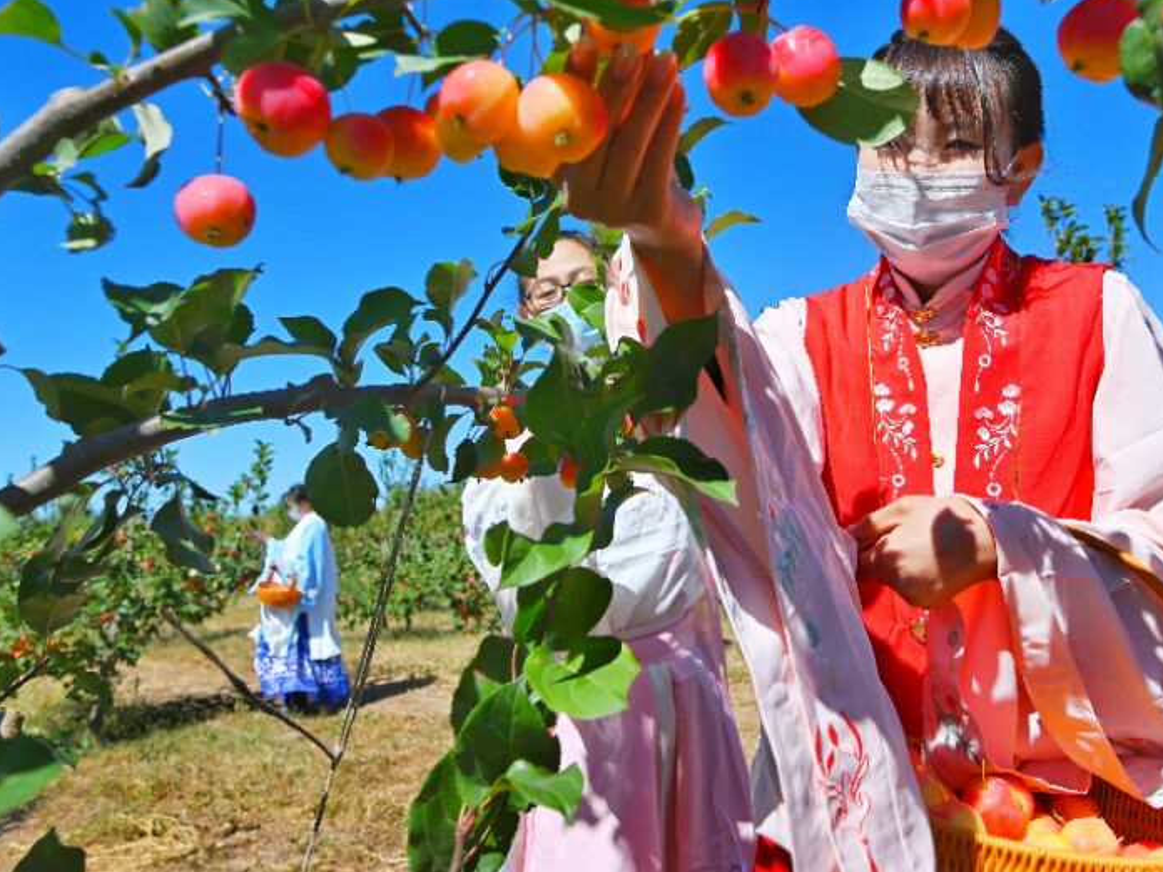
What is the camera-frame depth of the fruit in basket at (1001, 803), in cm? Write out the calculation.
Opposite edges: (969, 805), (1036, 805)
True size across the line of sight ≈ 7.3 cm
Size in pixels = 1036 − 969 = 67 px
Focal length ≈ 1160 px
Distance = focal length × true size / size in pixels = 1160 × 7.3 / 67 = 126.4 cm
